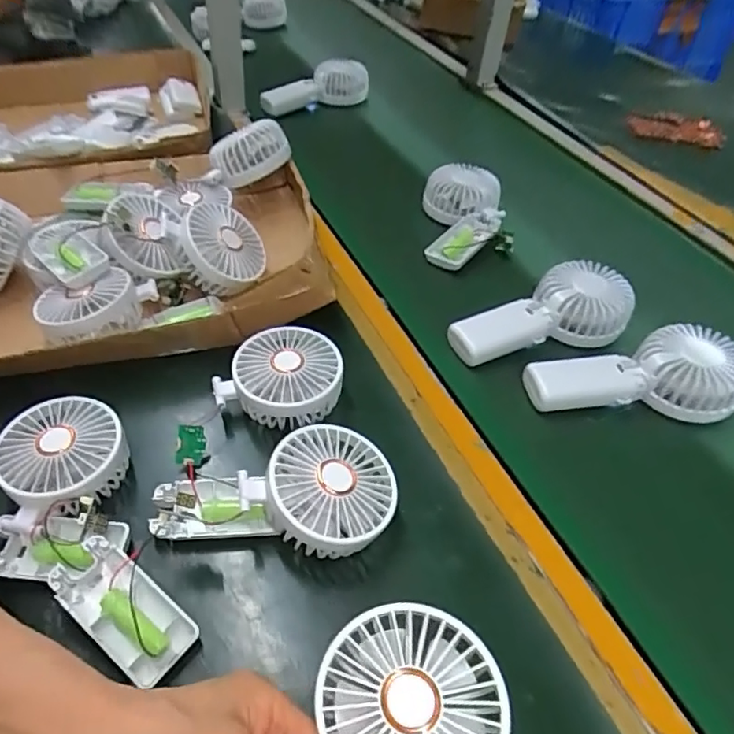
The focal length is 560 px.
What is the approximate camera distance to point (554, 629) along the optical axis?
0.348m

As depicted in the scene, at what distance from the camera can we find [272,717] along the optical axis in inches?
9.95

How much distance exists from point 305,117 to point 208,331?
1.882ft

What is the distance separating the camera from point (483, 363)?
0.525m

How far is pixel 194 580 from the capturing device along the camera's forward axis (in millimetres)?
397

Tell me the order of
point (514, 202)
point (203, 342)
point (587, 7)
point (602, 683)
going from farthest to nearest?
1. point (587, 7)
2. point (514, 202)
3. point (203, 342)
4. point (602, 683)

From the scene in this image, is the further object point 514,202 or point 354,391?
point 514,202

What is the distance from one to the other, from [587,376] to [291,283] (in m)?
0.267

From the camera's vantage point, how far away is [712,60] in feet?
4.703

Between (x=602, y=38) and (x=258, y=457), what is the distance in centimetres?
145.2

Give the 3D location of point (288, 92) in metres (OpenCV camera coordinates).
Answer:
(-0.130, -0.437, 0.915)

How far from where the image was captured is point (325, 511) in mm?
359

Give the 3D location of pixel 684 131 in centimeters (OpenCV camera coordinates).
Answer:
(49.5, -36.7, 95.4)

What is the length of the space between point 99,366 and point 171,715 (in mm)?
343

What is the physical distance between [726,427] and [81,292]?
56.6 centimetres

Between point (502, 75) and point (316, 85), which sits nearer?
point (316, 85)

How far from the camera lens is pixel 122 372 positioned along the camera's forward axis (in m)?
0.499

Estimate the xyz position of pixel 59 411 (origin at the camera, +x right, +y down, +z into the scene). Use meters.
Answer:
(-0.237, 0.035, 0.407)

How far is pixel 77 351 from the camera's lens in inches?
17.60

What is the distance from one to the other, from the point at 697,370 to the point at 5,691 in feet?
1.730

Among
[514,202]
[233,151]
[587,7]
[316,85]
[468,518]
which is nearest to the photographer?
[468,518]

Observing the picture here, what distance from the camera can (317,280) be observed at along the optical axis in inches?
19.39

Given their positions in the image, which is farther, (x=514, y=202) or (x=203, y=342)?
(x=514, y=202)
